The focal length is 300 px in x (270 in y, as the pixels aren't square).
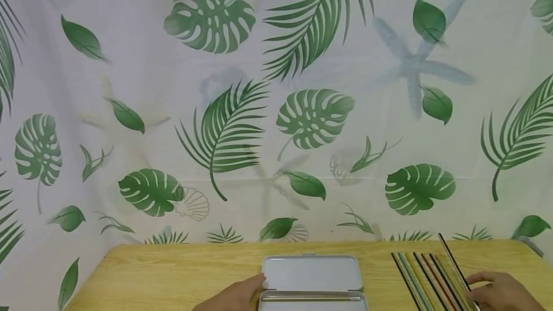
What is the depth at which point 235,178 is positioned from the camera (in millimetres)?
667

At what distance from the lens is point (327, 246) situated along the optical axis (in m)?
0.722

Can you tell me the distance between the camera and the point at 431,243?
71.3 centimetres

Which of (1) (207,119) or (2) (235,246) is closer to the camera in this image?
(1) (207,119)

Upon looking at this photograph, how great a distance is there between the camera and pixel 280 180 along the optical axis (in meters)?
0.664

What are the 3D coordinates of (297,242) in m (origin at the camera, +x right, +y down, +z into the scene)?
(0.053, 0.241, 0.748)

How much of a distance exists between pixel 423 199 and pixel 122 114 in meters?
0.659

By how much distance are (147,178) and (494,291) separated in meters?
0.687

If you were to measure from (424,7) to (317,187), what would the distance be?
15.76 inches

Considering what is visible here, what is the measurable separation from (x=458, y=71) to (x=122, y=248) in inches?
33.27

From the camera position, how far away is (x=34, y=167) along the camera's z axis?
48.9 centimetres

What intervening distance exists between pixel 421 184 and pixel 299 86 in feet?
1.136

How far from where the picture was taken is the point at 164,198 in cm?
69.3

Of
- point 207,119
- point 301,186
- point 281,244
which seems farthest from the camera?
point 281,244

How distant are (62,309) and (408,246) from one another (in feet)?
2.465

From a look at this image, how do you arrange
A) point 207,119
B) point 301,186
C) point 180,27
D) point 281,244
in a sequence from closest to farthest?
point 180,27, point 207,119, point 301,186, point 281,244

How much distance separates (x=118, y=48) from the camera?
0.538m

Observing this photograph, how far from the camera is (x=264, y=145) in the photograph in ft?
2.064

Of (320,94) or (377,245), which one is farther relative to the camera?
(377,245)

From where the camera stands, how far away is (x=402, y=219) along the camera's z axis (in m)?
0.701

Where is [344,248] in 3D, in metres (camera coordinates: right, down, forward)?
(0.160, 0.244, 0.711)

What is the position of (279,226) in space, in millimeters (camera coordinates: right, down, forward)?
(6, 191, 726)

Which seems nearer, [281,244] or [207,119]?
[207,119]
